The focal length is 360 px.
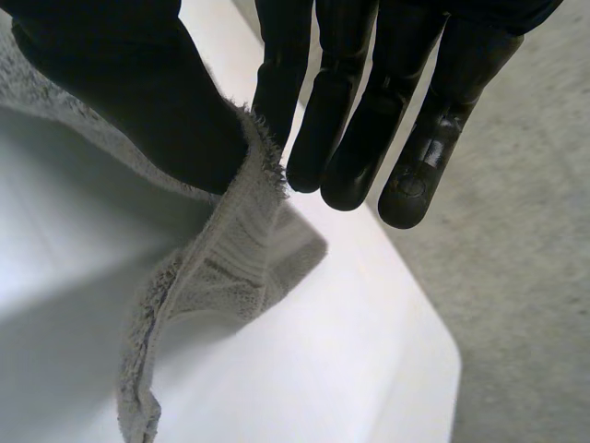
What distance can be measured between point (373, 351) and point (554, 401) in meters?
0.418

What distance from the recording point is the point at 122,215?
30.5cm

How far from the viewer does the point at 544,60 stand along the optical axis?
520mm

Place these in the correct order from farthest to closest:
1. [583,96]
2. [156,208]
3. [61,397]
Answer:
1. [583,96]
2. [156,208]
3. [61,397]

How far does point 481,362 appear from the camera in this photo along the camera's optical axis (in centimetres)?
67.8

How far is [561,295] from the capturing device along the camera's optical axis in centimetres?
58.6

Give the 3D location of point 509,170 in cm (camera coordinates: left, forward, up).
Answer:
(-34.8, 57.7, 7.7)

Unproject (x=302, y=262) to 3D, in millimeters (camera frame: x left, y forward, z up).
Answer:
(-13, 441, -53)

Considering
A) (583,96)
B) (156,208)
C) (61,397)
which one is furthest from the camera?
(583,96)

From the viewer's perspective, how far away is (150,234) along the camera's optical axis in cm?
31.6

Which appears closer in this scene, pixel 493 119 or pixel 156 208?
pixel 156 208

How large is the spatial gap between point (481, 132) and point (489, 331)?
1.173ft

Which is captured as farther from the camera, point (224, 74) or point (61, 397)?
point (224, 74)

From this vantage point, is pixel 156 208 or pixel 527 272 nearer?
pixel 156 208

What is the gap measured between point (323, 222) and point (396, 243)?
8.27 inches

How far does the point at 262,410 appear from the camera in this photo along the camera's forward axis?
12.17 inches

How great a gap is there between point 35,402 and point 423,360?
0.513 metres

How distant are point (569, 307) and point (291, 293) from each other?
486 mm

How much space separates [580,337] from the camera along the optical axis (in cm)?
58.8

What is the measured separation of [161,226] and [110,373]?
0.421 ft

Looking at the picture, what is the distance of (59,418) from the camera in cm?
21.5

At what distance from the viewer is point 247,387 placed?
1.017ft

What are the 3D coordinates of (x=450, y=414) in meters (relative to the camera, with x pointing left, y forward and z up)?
(-0.241, 0.546, -0.298)
